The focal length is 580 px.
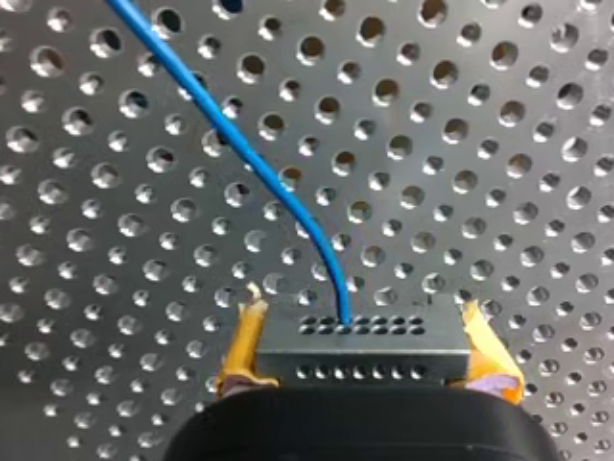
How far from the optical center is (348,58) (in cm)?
19.0

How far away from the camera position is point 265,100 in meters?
0.196

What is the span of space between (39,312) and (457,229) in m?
0.165

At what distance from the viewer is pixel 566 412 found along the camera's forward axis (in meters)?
0.263

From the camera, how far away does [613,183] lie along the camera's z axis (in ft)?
0.689

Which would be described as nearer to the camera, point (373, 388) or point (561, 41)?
point (373, 388)

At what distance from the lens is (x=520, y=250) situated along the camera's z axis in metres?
0.223

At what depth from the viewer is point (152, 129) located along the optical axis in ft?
0.657

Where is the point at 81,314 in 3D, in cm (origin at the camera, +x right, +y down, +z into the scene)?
(-8.8, 3.3, 23.4)

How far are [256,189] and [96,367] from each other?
106 mm

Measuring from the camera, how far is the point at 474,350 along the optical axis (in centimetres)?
11.4

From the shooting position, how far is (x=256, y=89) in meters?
0.194

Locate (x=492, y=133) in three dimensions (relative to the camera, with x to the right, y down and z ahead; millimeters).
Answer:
(65, -34, 201)

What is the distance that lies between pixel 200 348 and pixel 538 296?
144mm

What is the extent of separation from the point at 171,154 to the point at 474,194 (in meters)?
0.111

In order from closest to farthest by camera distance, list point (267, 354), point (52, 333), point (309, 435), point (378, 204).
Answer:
point (309, 435) < point (267, 354) < point (378, 204) < point (52, 333)

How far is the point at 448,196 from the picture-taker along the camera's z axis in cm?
21.2

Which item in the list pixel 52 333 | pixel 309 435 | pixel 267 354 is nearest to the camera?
pixel 309 435

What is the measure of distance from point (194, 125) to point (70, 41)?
0.145 feet

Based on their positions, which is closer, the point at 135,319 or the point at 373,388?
the point at 373,388

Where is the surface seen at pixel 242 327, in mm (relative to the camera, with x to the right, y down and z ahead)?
(-14, 21, 125)

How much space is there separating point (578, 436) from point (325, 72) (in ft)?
0.715

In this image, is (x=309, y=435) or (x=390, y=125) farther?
(x=390, y=125)
